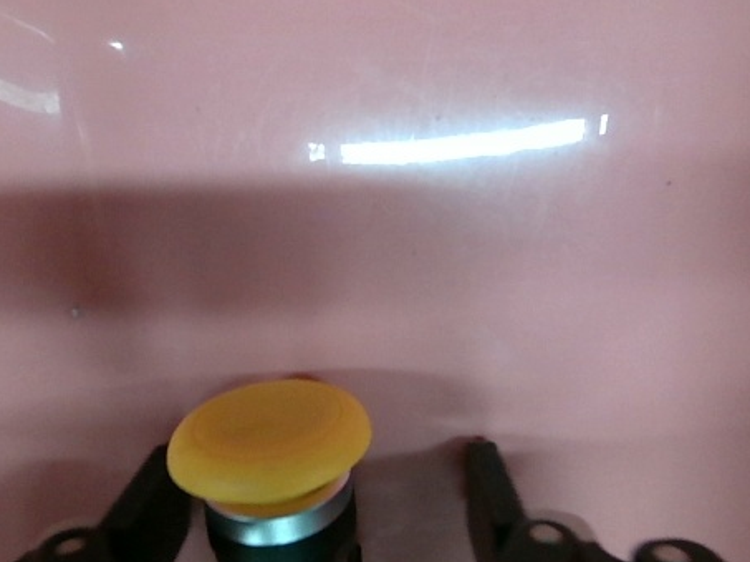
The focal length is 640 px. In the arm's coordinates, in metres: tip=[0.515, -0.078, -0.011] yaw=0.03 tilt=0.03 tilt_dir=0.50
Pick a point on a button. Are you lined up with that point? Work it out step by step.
Button: at (269, 443)
Where the gripper would land: (325, 468)
Gap right in the picture ≈ -0.009 m
Gap up in the picture ≈ 0.023 m
Picture right, in the arm's axes = (cos(yaw), sin(yaw)) = (cos(0.03), sin(0.03)) = (1.000, 0.030)
Picture up, in the arm's axes = (-sin(yaw), cos(yaw)) = (-0.030, 1.000)
Move = gap right × picture right + gap up × picture up = -0.009 × (1.000, 0.030) + 0.023 × (-0.030, 1.000) = (-0.010, 0.023) m
Goal = tip + move = (0.515, -0.078) + (-0.010, 0.023) = (0.505, -0.055) m
Distance to move = √((-0.010)² + 0.023²) = 0.025 m
Lined up (within 0.02 m)? 0.025 ≥ 0.02, so no
